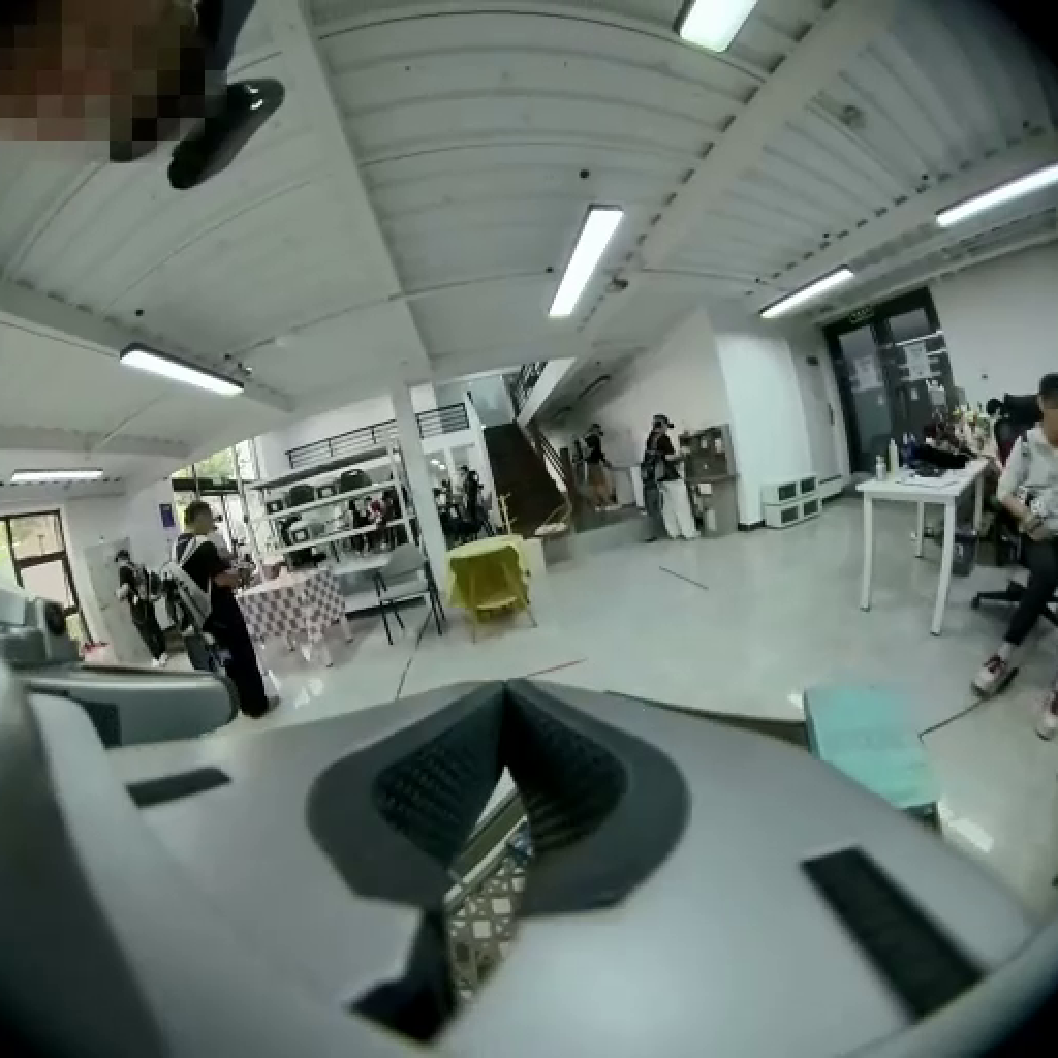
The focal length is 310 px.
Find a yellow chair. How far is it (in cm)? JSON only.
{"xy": [490, 579], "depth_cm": 247.2}
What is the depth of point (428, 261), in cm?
187.6
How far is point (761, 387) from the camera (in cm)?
300.7
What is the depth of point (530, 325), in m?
3.241
